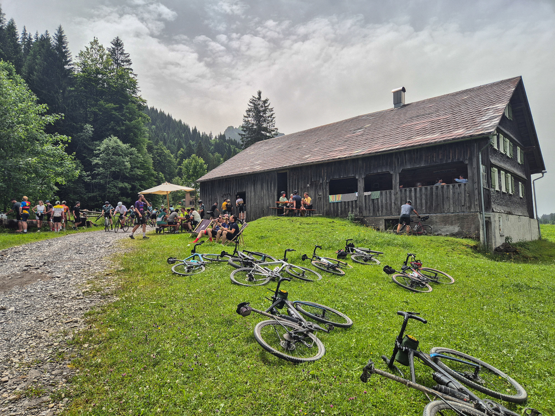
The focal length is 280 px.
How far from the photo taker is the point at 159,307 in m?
5.53

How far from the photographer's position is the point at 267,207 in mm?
21406

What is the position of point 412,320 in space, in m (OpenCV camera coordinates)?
(2.47, 2.06, 5.06)

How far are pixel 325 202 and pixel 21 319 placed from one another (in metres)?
15.8

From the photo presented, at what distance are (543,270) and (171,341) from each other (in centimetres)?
1120

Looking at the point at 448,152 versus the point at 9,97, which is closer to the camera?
the point at 448,152

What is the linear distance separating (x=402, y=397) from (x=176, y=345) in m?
3.16

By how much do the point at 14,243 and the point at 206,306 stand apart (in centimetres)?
1156

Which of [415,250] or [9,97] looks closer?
[415,250]

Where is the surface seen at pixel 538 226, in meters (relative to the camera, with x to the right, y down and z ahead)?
(21.06, 1.45, 22.34)

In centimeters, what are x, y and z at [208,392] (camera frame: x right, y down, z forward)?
(-82, 220, 330)

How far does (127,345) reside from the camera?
421cm

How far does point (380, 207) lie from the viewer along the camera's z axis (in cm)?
1599

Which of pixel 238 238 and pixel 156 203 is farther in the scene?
pixel 156 203

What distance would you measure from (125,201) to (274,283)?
35.2 m

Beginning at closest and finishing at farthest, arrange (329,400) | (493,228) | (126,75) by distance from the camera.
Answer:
(329,400) → (493,228) → (126,75)

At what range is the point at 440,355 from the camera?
3633 mm

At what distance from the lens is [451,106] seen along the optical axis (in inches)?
675

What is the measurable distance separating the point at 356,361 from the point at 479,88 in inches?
824

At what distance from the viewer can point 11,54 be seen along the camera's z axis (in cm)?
3734

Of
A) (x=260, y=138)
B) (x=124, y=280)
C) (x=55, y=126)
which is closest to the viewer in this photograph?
(x=124, y=280)

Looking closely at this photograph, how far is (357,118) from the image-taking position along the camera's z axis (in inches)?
910

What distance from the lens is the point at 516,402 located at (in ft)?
10.2
